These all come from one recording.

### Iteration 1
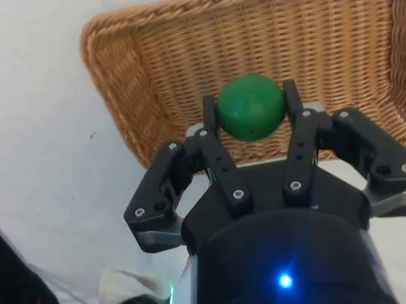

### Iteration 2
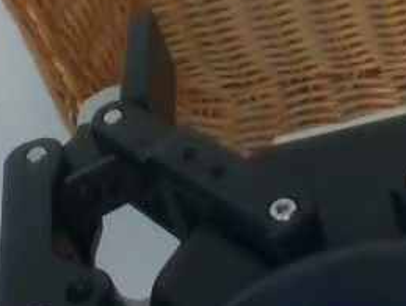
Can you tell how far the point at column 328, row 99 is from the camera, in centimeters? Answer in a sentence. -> Looking through the camera, the point at column 328, row 99 is about 44.5 centimetres away.
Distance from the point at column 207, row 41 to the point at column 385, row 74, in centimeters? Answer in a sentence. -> The direct distance between the point at column 385, row 74 and the point at column 207, row 41 works out to 8.3 centimetres.
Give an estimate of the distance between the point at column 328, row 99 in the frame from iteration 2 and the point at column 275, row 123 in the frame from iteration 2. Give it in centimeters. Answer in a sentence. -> The distance from the point at column 328, row 99 in the frame from iteration 2 to the point at column 275, row 123 in the frame from iteration 2 is 2.8 centimetres.
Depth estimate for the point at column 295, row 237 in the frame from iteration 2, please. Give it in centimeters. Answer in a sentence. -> Measured from the camera, the point at column 295, row 237 in the frame from iteration 2 is 13.4 centimetres away.
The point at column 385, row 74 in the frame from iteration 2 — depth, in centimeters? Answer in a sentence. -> The point at column 385, row 74 in the frame from iteration 2 is at a depth of 43.8 centimetres.
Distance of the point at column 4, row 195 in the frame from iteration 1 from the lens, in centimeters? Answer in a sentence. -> The estimated depth of the point at column 4, row 195 in the frame from iteration 1 from the camera is 57.5 centimetres.
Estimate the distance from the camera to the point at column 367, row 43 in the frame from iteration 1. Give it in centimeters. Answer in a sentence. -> The point at column 367, row 43 in the frame from iteration 1 is at a depth of 36.7 centimetres.
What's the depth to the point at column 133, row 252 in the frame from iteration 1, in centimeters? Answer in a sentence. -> From the lens, the point at column 133, row 252 in the frame from iteration 1 is about 64.6 centimetres away.
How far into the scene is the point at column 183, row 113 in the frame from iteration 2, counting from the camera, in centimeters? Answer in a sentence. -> The scene depth at the point at column 183, row 113 in the frame from iteration 2 is 45.8 centimetres.
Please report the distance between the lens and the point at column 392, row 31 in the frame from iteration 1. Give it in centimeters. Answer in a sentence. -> The distance between the lens and the point at column 392, row 31 in the frame from iteration 1 is 35.7 centimetres.
